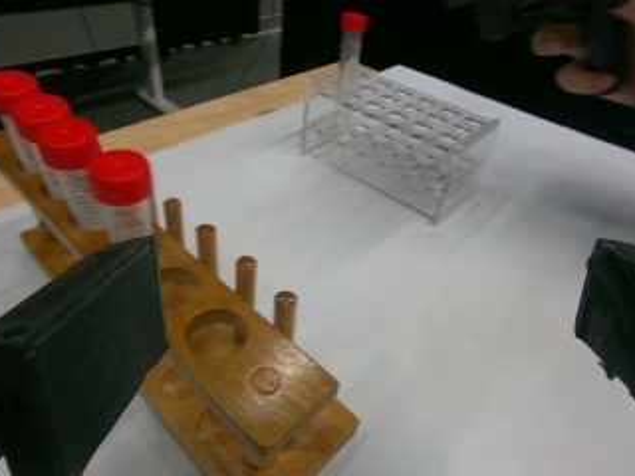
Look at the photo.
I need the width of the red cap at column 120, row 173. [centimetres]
2.1 centimetres
